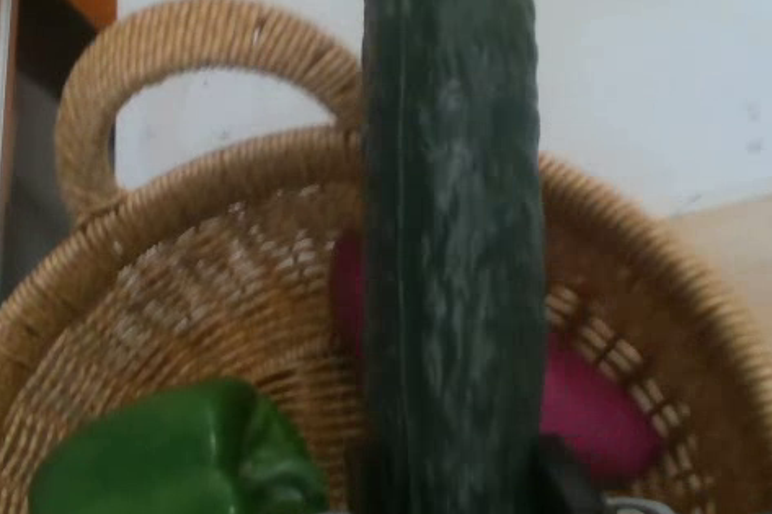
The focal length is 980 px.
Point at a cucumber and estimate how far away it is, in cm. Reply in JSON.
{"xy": [449, 268], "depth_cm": 16.5}
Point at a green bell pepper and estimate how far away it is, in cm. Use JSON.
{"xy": [164, 496], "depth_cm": 27.5}
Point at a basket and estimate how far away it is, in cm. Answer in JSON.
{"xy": [164, 284], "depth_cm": 33.9}
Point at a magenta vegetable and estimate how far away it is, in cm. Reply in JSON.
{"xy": [596, 407], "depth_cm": 27.2}
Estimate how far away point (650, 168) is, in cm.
32.3
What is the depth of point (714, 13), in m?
0.33
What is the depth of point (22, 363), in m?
0.33
